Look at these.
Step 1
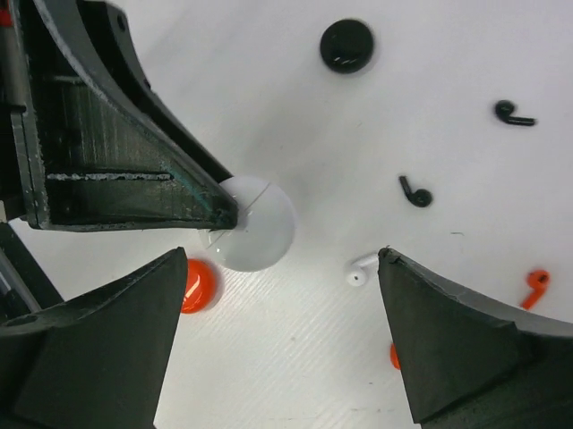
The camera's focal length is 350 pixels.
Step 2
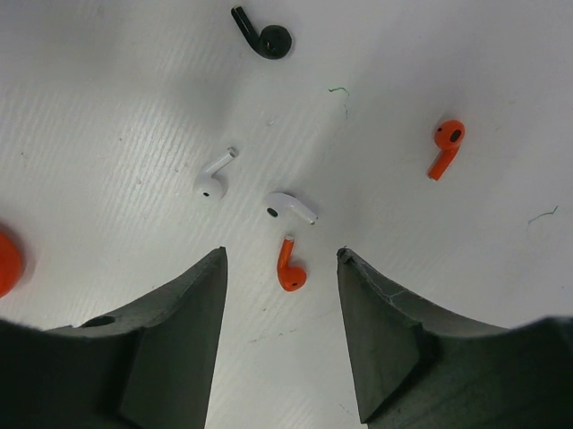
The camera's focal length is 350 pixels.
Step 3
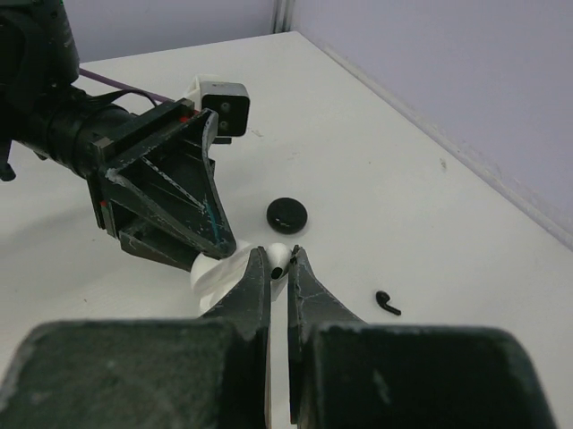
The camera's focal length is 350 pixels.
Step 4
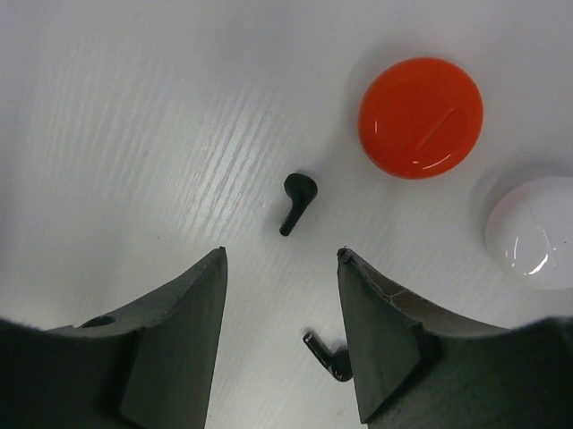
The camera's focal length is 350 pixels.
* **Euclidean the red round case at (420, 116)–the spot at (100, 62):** 15.4 cm.
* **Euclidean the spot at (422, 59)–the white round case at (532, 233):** 8.5 cm.
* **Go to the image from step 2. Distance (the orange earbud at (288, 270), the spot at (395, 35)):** 13.6 cm.
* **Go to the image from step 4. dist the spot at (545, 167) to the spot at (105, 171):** 21.4 cm.
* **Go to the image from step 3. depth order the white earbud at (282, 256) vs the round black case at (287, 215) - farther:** The round black case.
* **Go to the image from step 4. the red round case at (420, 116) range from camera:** 14.0 cm.
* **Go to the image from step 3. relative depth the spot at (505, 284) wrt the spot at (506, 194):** -9.9 cm.
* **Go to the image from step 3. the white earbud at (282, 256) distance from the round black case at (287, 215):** 27.8 cm.
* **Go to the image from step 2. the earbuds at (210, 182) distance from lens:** 18.7 cm.
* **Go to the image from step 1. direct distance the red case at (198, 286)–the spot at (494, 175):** 26.2 cm.
